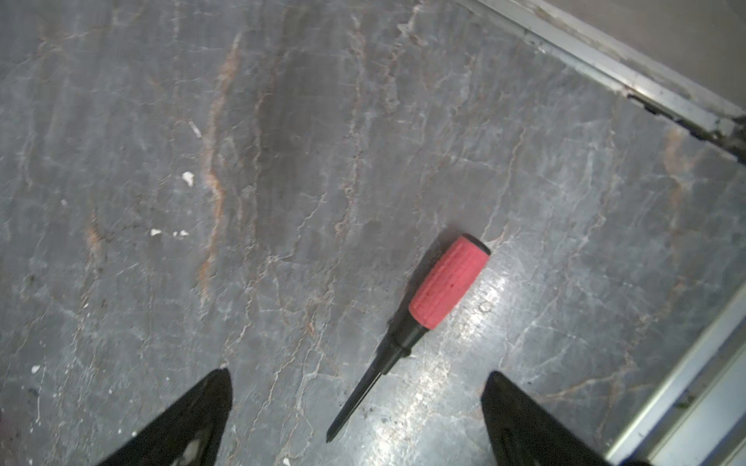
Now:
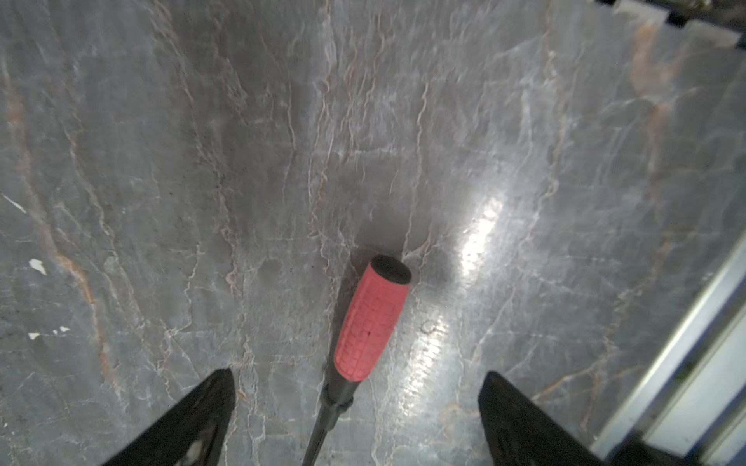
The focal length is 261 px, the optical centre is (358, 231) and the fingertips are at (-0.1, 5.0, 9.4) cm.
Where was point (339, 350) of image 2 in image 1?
[419, 298]
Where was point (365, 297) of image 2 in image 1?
[455, 257]
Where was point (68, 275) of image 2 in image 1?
[209, 191]
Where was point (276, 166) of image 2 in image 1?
[403, 154]
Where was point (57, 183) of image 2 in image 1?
[235, 123]
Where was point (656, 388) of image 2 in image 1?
[662, 410]
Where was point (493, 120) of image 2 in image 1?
[566, 164]
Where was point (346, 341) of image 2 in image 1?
[429, 290]
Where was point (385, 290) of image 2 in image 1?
[474, 255]
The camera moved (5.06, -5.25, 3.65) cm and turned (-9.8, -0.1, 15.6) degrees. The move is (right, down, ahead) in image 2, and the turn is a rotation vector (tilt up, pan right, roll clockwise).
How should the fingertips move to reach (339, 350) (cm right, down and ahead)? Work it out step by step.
Same point in image 1: (419, 298)
Lens distortion: small
Without the rotation = (419, 298) rotated by (9.8, 0.1, -15.6) degrees = (428, 234)
Shift in y = 234 - 350 = -116 px
Pixels from centre = 234 - 231 = 3 px
Depth = (focal length · move down - pixels from centre · move ahead) / shift = (261 · (-5.25) - 3 · 3.65) / (-116) = (-1370.25 - 10.95) / (-116) = -1381.2 / (-116) = 11.9 cm
Right of the camera ≈ -0.9 cm
Down from the camera ≈ 5.1 cm
Offset = (right, down, depth) - fingertips = (-0.9, 5.1, 11.9) - (-0.1, 5.0, 9.4) = (-0.8, 0.1, 2.5) cm
Is that point where the fingertips would close? no
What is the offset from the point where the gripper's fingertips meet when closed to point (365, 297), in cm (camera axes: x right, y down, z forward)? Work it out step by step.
Same point in image 1: (455, 257)
Lens distortion: small
Without the rotation = (455, 257) rotated by (9.8, 0.1, -15.6) degrees = (453, 185)
Shift in y = 185 - 297 = -112 px
Pixels from centre = 185 - 231 = -46 px
Depth = (focal length · move down - pixels from centre · move ahead) / shift = (261 · (-5.25) - (-46) · 3.65) / (-112) = (-1370.25 - (-167.9)) / (-112) = -1202.35 / (-112) = 10.7 cm
Right of the camera ≈ 0.3 cm
Down from the camera ≈ 2.5 cm
Offset = (right, down, depth) - fingertips = (0.3, 2.5, 10.7) - (-0.1, 5.0, 9.4) = (0.4, -2.5, 1.3) cm
Is that point where the fingertips would close? no
